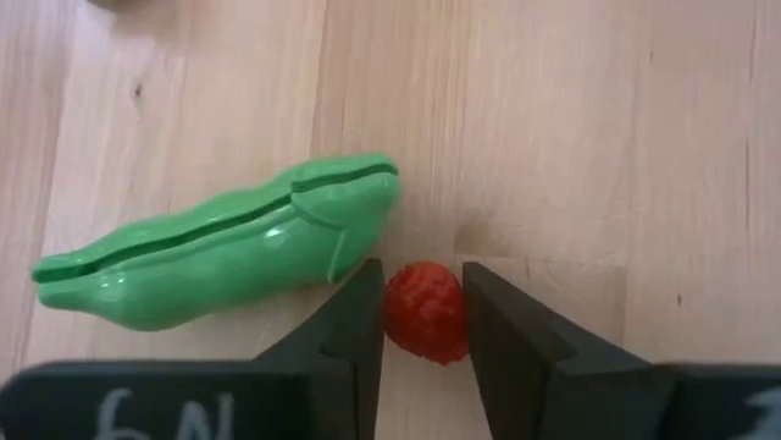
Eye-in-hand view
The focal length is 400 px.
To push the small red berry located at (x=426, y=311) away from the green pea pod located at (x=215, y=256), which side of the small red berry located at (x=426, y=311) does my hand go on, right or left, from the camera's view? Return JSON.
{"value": "left"}

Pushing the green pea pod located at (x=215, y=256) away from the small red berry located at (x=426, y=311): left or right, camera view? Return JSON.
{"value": "left"}

